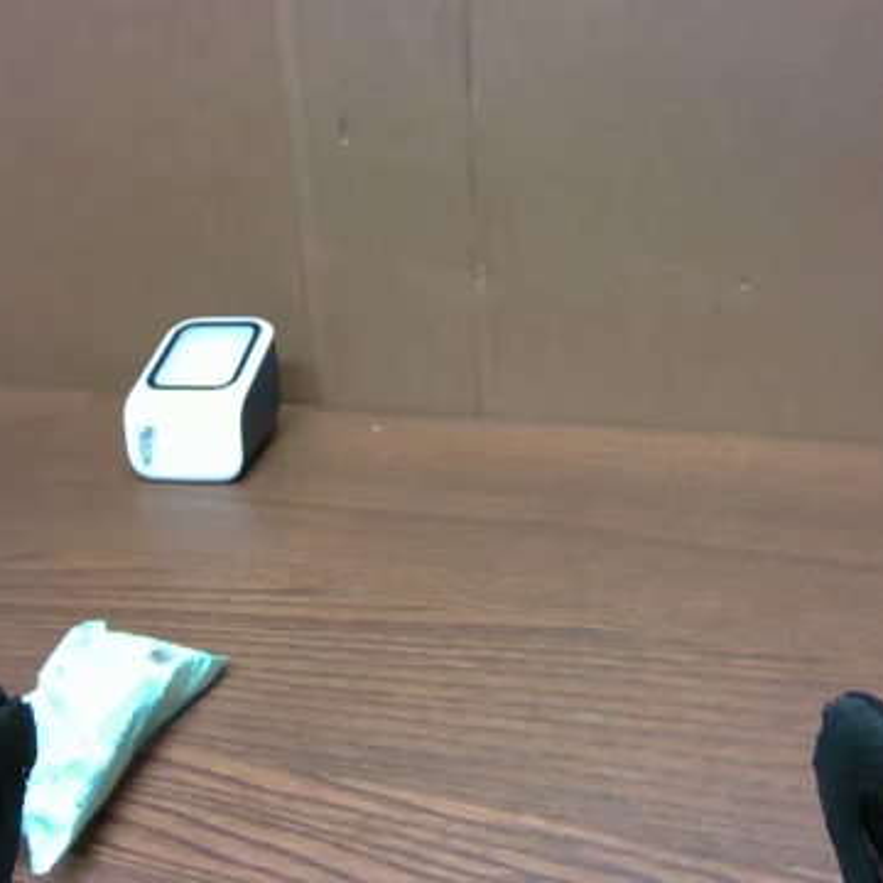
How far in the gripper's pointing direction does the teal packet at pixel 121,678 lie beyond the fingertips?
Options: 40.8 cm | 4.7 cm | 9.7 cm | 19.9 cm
19.9 cm
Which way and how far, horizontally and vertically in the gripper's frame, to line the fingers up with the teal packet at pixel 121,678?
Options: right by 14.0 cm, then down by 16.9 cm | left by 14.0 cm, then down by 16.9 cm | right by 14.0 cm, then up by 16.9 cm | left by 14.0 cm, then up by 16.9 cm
left by 14.0 cm, then down by 16.9 cm
